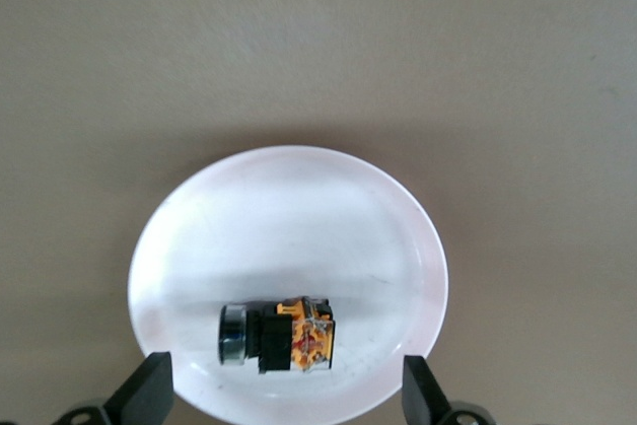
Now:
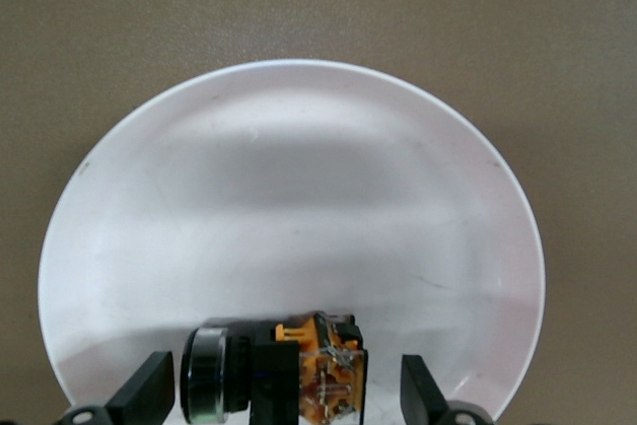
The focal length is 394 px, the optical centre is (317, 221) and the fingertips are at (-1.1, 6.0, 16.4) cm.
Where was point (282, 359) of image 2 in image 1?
[282, 325]
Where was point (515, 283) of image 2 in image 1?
[432, 283]
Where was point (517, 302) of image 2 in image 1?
[433, 296]
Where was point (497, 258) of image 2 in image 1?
[421, 266]
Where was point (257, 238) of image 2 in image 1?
[266, 247]
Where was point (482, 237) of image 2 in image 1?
[411, 252]
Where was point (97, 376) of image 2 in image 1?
[156, 331]
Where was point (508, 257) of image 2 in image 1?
[427, 267]
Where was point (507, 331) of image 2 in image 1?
[426, 313]
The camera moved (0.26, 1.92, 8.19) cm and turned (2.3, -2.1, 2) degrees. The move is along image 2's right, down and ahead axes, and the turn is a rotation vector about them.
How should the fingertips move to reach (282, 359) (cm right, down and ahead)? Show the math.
In image 1: (282, 325)
Lens distortion: small
With the camera's turn undone = (282, 325) rotated by (-2.3, 2.1, -2) degrees = (300, 343)
Disparity in x = 300 − 282 = 18 px
Pixels from centre = 300 − 317 = -17 px
Depth = (focal length × move right − pixels from centre × move ahead) / disparity = (394 × 0.26 − (-17) × 8.19) / 18 = (102.44 − (-139.23)) / 18 = 241.67 / 18 = 13.4 cm
Right of the camera = (x − centre x) × depth / focal length = (282 − 317) × 13.4 / 394 = -1.2 cm
Down from the camera = (y − centre y) × depth / focal length = (359 − 221) × 13.4 / 394 = 4.7 cm
Offset = (right, down, depth) − fingertips = (-1.2, 4.7, 13.4) − (-1.1, 6.0, 16.4) = (-0.1, -1.3, -3.0) cm
Between the fingers? maybe
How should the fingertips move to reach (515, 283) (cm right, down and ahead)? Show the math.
In image 1: (432, 283)
Lens distortion: small
With the camera's turn undone = (432, 283) rotated by (-2.3, 2.1, -2) degrees = (451, 296)
Disparity in x = 451 − 515 = -64 px
Pixels from centre = 451 − 317 = 134 px
Depth = (focal length × move right − pixels from centre × move ahead) / disparity = (394 × 0.26 − 134 × 8.19) / (-64) = (102.44 − 1097.46) / (-64) = -995.02 / (-64) = 15.5 cm
Right of the camera = (x − centre x) × depth / focal length = (515 − 317) × 15.5 / 394 = 7.8 cm
Down from the camera = (y − centre y) × depth / focal length = (283 − 221) × 15.5 / 394 = 2.4 cm
Offset = (right, down, depth) − fingertips = (7.8, 2.4, 15.5) − (-1.1, 6.0, 16.4) = (8.9, -3.6, -0.9) cm
Between the fingers? no
